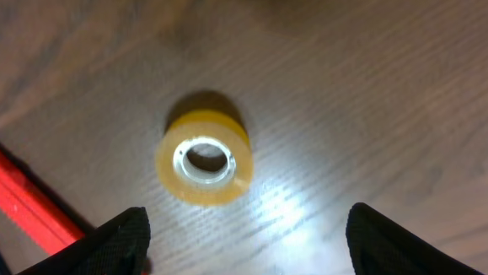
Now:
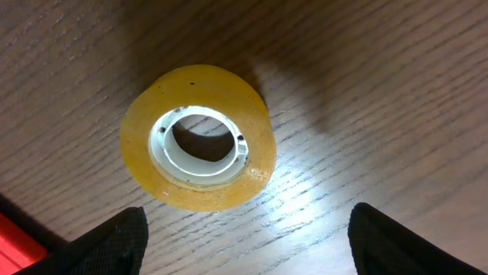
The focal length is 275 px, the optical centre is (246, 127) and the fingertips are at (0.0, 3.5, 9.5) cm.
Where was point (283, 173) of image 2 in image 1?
[260, 181]
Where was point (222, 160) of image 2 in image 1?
[219, 172]
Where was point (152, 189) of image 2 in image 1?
[173, 192]
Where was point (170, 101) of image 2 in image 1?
[186, 135]
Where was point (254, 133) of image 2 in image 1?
[239, 155]
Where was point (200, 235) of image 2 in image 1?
[203, 227]
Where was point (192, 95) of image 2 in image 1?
[201, 132]
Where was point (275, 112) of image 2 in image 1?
[253, 140]
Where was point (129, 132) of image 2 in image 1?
[161, 155]
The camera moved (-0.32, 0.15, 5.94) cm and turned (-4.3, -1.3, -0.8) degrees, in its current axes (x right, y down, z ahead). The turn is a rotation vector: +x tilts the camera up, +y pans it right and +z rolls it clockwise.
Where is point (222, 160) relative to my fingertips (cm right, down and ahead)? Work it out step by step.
Match in image 1: (219, 172)
Lens distortion: small
Without the rotation = (219, 172) rotated by (4.3, 1.3, 0.8) degrees = (225, 151)
Shift in y = 151 − 160 = -9 px, too small to triangulate
Depth by eye ≈ 11.3 cm
Right of the camera = (x − centre x) × depth / focal length = (222 − 246) × 11.3 / 275 = -1.0 cm
Down from the camera = (y − centre y) × depth / focal length = (160 − 127) × 11.3 / 275 = 1.4 cm
Offset = (right, down, depth) − fingertips = (-1.0, 1.4, 11.3) − (0.0, 3.5, 9.5) = (-1.0, -2.1, 1.8) cm
Between the fingers? no
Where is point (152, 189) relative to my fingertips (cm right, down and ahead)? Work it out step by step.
Match in image 1: (173, 192)
Lens distortion: small
Without the rotation = (173, 192) rotated by (4.3, 1.3, 0.8) degrees = (180, 169)
Shift in x = 180 − 152 = 28 px
Pixels from centre = 180 − 246 = -66 px
Depth = (focal length × move right − pixels from centre × move ahead) / shift = (275 × (-0.32) − (-66) × 5.94) / 28 = (-88 − (-392.04)) / 28 = 304.04 / 28 = 10.9 cm
Right of the camera = (x − centre x) × depth / focal length = (152 − 246) × 10.9 / 275 = -3.7 cm
Down from the camera = (y − centre y) × depth / focal length = (189 − 127) × 10.9 / 275 = 2.5 cm
Offset = (right, down, depth) − fingertips = (-3.7, 2.5, 10.9) − (0.0, 3.5, 9.5) = (-3.7, -1.0, 1.4) cm
Between the fingers? no
